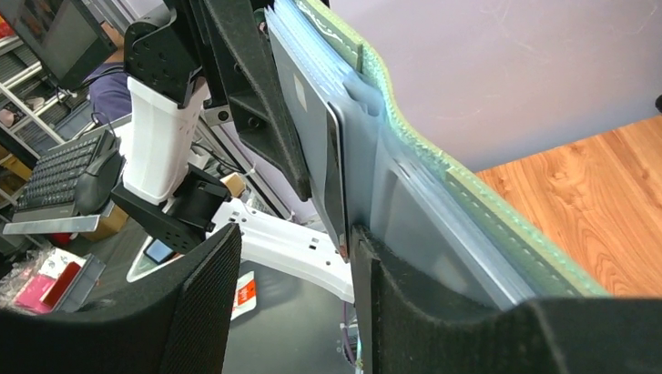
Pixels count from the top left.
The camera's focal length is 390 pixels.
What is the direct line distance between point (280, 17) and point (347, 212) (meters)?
0.067 meters
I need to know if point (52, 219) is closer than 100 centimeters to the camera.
yes
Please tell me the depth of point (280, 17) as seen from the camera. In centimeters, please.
12.2 centimeters
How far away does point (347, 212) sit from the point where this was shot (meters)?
0.133 meters
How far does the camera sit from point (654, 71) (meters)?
0.584 meters
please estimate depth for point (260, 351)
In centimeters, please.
64.3 centimeters
